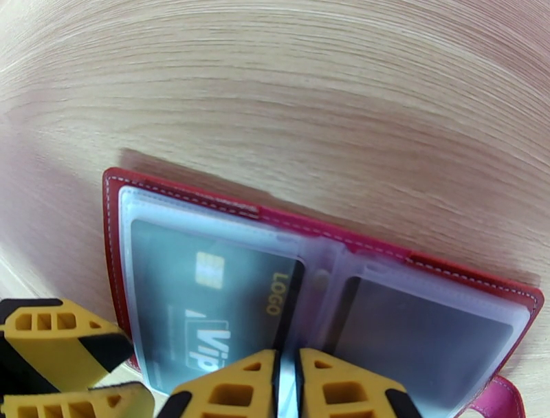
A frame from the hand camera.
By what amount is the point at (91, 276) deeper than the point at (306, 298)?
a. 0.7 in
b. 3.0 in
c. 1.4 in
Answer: c
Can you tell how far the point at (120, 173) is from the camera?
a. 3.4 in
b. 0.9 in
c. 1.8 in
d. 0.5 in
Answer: a
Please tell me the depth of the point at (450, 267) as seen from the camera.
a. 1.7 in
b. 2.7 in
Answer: b
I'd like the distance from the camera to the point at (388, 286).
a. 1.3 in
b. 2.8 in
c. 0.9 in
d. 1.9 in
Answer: b
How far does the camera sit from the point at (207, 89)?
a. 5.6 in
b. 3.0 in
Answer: b
